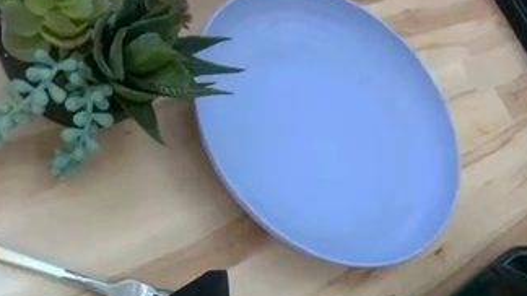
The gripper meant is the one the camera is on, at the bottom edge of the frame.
<question>Which direction, left or right, aligns the end effector with the fork at x=117, y=290?
(A) right
(B) left</question>
<answer>B</answer>
<question>Along the approach vector, what's the offset from the TCP to the fork at x=117, y=290?
(A) 18.8cm
(B) 30.8cm
(C) 82.9cm
(D) 50.6cm</question>
<answer>A</answer>
